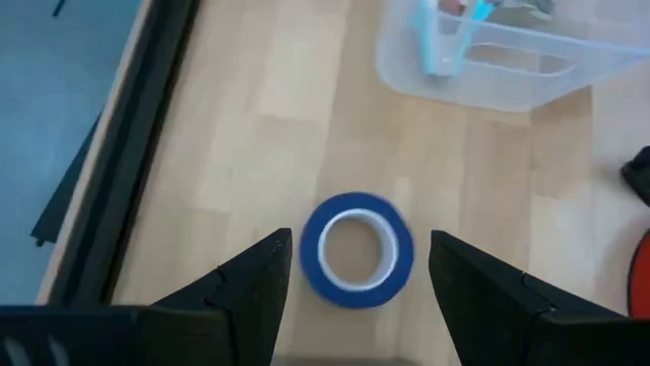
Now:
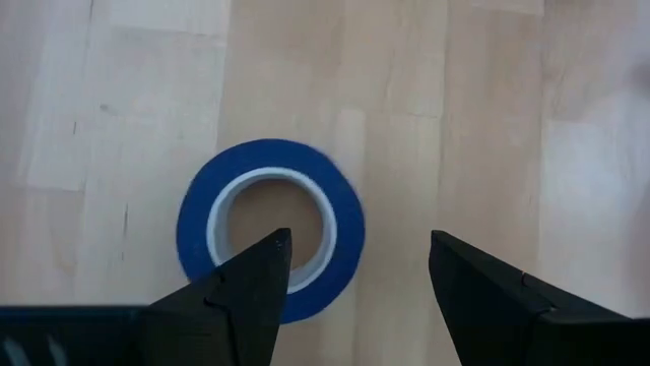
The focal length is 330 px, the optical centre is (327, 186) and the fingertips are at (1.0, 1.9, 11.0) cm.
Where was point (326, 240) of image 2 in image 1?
[388, 258]
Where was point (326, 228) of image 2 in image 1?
[388, 250]
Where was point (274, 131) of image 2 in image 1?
[356, 188]
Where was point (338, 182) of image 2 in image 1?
[397, 221]
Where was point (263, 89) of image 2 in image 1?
[348, 161]
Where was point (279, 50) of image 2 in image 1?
[360, 137]
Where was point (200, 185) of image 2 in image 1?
[316, 219]
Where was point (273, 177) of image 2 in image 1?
[359, 216]
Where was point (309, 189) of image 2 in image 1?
[379, 224]
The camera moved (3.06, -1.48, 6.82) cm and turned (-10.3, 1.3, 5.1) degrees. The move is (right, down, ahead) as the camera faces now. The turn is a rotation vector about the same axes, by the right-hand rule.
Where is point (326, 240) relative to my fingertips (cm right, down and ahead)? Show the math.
Same point in image 1: (388, 258)
Lens distortion: small
Without the rotation = (388, 258) rotated by (10.3, -1.3, -5.1) degrees = (382, 192)
Parallax in x = 382 - 326 = 56 px
Pixels from centre = 382 - 327 = 55 px
Depth = (focal length * move right - pixels from centre * move ahead) / parallax = (330 * 3.06 - 55 * 6.82) / 56 = (1009.8 - 375.1) / 56 = 634.7 / 56 = 11.3 cm
Right of the camera = (x - centre x) * depth / focal length = (326 - 327) * 11.3 / 330 = 0.0 cm
Down from the camera = (y - centre y) * depth / focal length = (240 - 186) * 11.3 / 330 = 1.8 cm
From the fingertips = (right, down, depth) - fingertips = (0.0, 1.8, 11.3) - (1.0, 1.9, 11.0) = (-1.0, -0.1, 0.3) cm
Between the fingers? yes
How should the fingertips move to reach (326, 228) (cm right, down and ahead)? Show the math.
Same point in image 1: (388, 250)
Lens distortion: small
Without the rotation = (388, 250) rotated by (10.3, -1.3, -5.1) degrees = (382, 185)
Parallax in x = 382 - 326 = 56 px
Pixels from centre = 382 - 327 = 55 px
Depth = (focal length * move right - pixels from centre * move ahead) / parallax = (330 * 3.06 - 55 * 6.82) / 56 = (1009.8 - 375.1) / 56 = 634.7 / 56 = 11.3 cm
Right of the camera = (x - centre x) * depth / focal length = (326 - 327) * 11.3 / 330 = 0.0 cm
Down from the camera = (y - centre y) * depth / focal length = (228 - 186) * 11.3 / 330 = 1.4 cm
From the fingertips = (right, down, depth) - fingertips = (0.0, 1.4, 11.3) - (1.0, 1.9, 11.0) = (-1.0, -0.5, 0.3) cm
Between the fingers? yes
